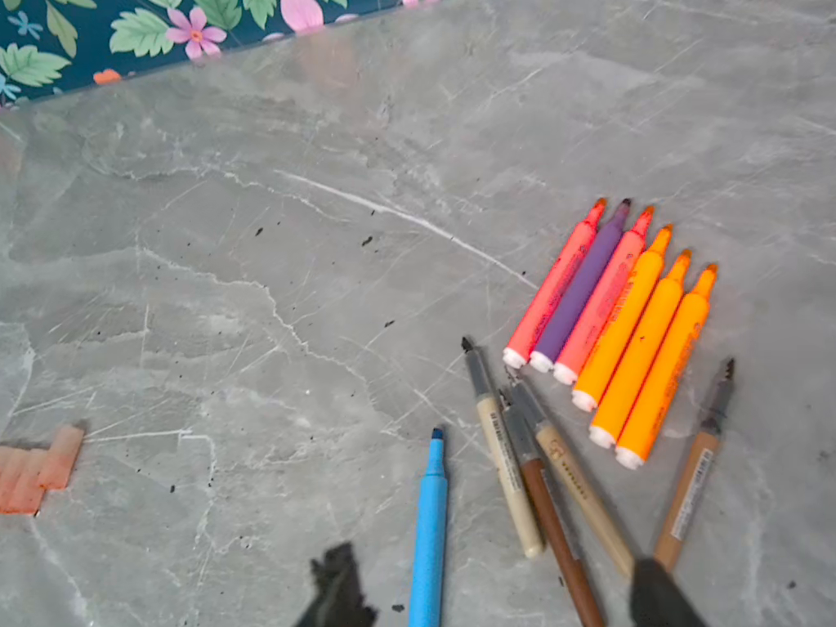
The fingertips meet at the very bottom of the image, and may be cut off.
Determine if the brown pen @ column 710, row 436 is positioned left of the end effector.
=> no
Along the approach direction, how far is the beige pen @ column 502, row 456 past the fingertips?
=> 16.6 centimeters
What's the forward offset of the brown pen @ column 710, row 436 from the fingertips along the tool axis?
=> 15.3 centimeters
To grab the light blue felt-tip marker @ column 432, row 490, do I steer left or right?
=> left
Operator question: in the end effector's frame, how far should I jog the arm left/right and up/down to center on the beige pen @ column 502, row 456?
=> 1.0 centimeters right, 12.7 centimeters down
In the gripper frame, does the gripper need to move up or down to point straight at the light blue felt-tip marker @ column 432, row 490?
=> down
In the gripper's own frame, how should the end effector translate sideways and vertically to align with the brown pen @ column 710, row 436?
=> 11.3 centimeters right, 10.1 centimeters down
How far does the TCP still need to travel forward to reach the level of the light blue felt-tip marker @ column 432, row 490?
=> 15.6 centimeters
